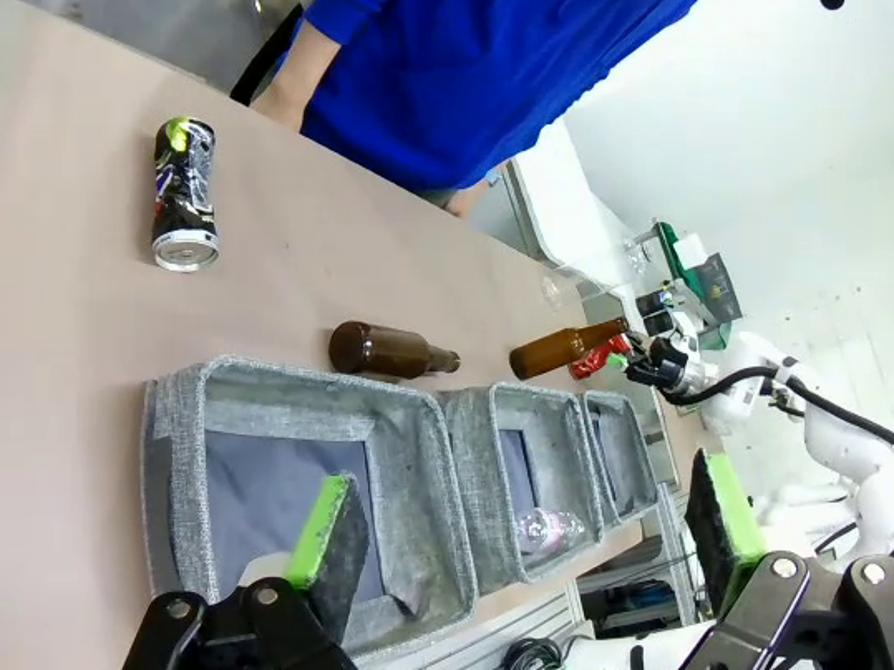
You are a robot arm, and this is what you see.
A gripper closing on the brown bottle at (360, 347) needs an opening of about 4.7cm.
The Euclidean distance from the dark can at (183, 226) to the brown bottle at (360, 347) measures 21.4cm.
